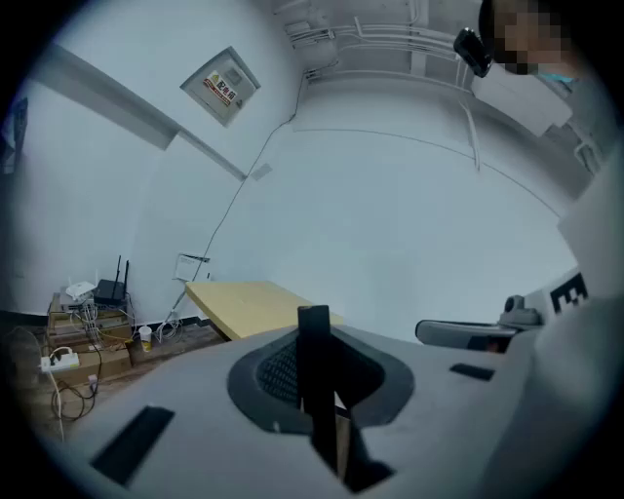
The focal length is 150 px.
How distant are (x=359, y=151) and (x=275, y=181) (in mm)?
725

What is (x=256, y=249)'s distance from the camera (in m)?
1.119

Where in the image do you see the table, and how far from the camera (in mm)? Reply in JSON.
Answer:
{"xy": [249, 303], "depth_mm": 572}

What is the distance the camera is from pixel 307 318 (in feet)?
0.313

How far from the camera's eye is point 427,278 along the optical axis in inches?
28.54

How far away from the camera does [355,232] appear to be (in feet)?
2.965

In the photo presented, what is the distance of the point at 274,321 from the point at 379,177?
1.049 meters

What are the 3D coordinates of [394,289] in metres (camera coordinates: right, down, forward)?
(0.471, 0.238, 0.780)

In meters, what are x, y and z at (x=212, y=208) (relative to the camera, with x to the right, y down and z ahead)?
(-0.806, -0.328, 1.010)

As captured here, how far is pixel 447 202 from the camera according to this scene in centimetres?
73.5

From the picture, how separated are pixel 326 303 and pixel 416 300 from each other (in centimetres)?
54.8

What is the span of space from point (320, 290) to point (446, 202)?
1011 mm

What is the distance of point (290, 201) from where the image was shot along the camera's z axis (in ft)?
3.586

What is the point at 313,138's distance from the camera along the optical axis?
1.134 meters

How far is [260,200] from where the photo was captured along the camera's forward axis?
3.900 ft

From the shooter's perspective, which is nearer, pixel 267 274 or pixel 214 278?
pixel 267 274

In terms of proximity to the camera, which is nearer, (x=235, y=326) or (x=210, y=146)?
(x=235, y=326)

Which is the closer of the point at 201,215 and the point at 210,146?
the point at 210,146
